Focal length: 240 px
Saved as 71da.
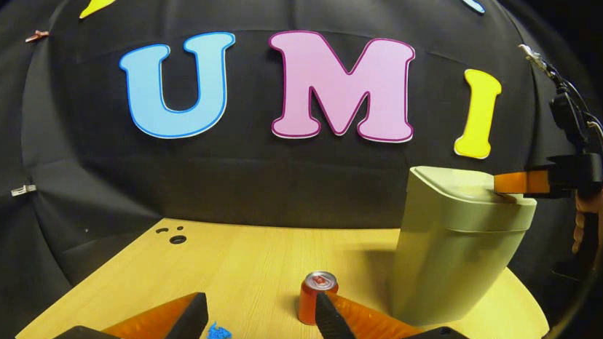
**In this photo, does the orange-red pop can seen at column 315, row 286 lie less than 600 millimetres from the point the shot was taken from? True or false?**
true

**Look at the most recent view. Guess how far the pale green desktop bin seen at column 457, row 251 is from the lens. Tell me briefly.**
It's roughly 240 millimetres from the lens.

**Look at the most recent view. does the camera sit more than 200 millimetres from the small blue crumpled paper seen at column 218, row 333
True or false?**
true

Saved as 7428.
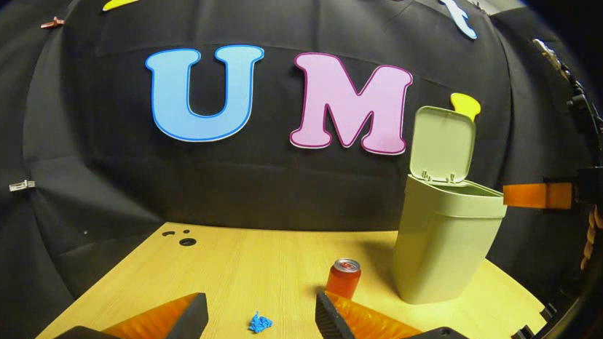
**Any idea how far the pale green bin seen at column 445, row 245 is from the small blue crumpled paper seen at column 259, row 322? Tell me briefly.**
Looks like 369 millimetres.

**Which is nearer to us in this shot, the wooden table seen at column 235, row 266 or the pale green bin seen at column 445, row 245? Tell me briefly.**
The pale green bin is nearer the lens.

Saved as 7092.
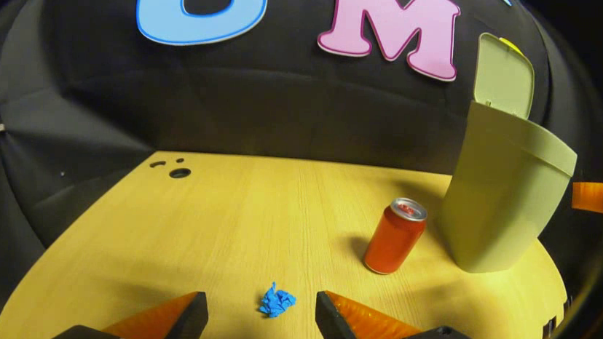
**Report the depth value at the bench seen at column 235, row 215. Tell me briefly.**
391 millimetres.

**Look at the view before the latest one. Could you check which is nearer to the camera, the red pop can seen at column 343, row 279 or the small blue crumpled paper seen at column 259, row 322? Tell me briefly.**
It looks like the small blue crumpled paper is nearer.

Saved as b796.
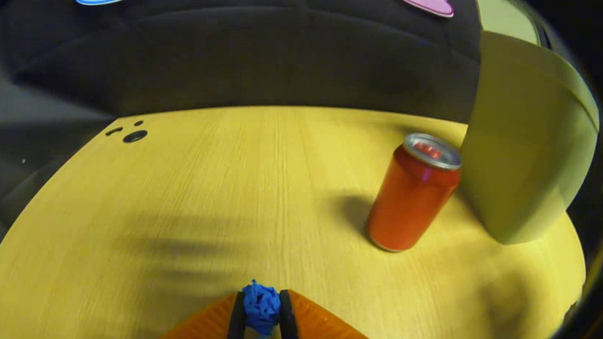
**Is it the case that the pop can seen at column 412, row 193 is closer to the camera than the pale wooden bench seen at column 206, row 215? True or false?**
true

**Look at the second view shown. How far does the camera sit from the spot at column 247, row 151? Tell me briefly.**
Maybe 654 millimetres.

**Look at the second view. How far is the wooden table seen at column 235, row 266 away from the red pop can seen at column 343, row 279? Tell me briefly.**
They're about 289 millimetres apart.

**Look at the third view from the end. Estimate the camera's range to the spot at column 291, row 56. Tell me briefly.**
589 millimetres or so.

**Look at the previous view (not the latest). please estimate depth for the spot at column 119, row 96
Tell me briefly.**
It's roughly 445 millimetres from the lens.

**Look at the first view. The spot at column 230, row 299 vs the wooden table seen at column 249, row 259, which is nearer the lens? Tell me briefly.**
The spot at column 230, row 299, by the look of it.

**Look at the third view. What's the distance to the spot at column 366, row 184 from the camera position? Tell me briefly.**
It's roughly 565 millimetres from the lens.

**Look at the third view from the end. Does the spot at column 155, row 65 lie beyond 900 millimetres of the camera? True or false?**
false

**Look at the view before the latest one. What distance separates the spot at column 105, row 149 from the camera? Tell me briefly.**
500 millimetres or so.

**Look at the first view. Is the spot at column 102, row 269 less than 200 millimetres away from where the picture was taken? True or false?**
false

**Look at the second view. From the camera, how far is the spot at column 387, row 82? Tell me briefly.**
Looks like 629 millimetres.

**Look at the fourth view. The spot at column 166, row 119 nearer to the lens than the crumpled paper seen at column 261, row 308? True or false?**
false

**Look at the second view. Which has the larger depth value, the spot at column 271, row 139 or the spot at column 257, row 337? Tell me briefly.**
the spot at column 271, row 139

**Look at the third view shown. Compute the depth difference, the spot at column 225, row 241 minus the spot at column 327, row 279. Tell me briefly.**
About 46 millimetres further away.

